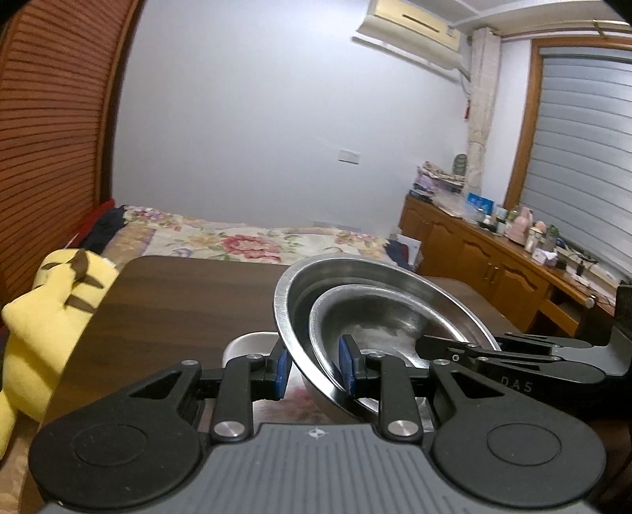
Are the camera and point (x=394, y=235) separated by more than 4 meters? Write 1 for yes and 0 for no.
0
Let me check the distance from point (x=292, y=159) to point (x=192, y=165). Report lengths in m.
0.74 meters
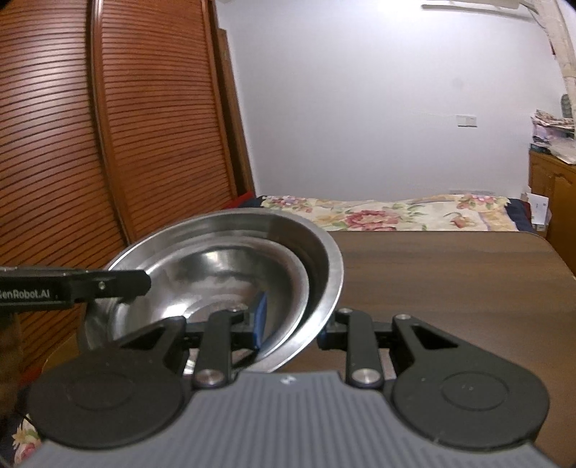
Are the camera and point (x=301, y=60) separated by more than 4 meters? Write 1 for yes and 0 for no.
0
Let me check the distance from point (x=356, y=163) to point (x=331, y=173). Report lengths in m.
0.23 meters
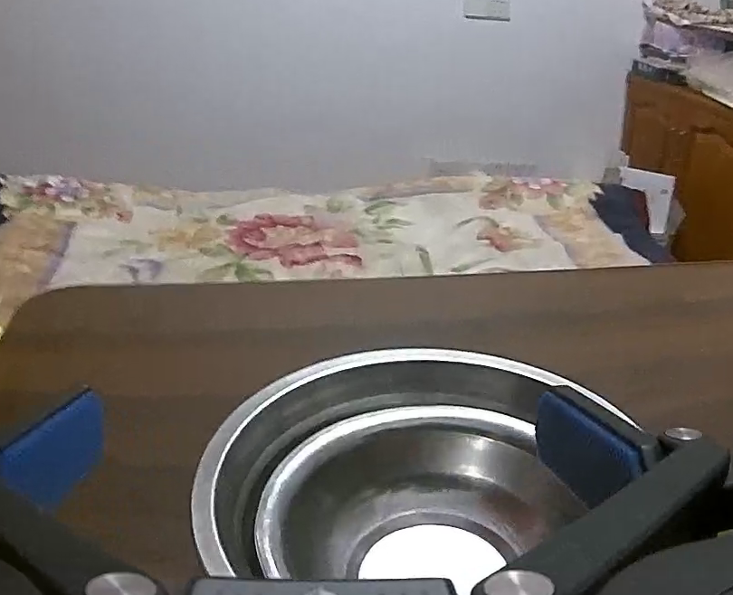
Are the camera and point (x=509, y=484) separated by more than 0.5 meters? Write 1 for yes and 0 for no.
0
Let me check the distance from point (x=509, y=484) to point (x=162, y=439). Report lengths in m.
0.19 meters
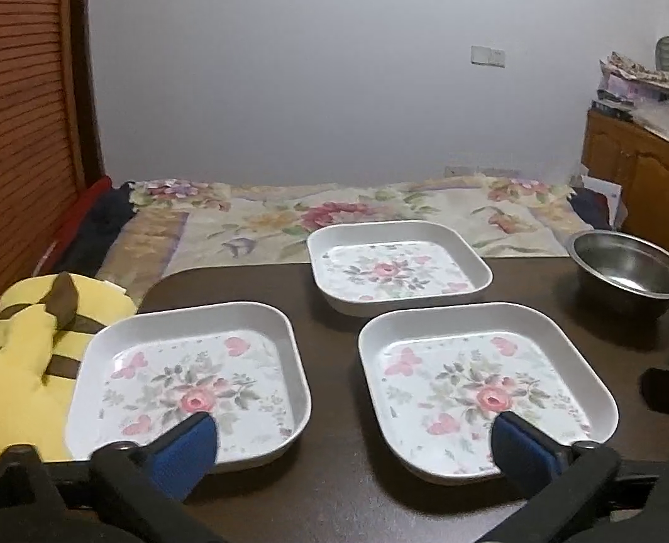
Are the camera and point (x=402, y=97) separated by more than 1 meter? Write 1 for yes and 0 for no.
1
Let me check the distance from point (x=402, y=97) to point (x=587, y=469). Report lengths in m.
2.11 meters
